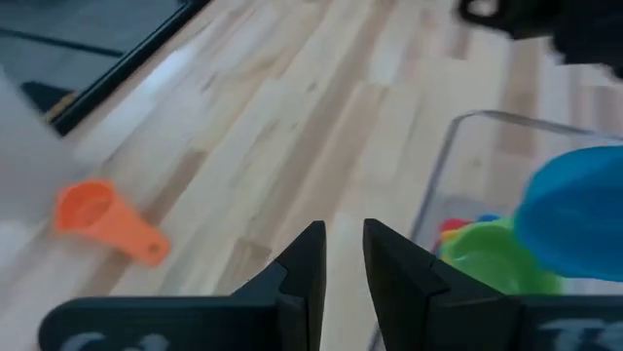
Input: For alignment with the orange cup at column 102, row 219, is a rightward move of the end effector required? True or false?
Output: false
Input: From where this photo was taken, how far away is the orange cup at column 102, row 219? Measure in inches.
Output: 12.5 inches
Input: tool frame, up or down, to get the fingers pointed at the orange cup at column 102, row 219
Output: down
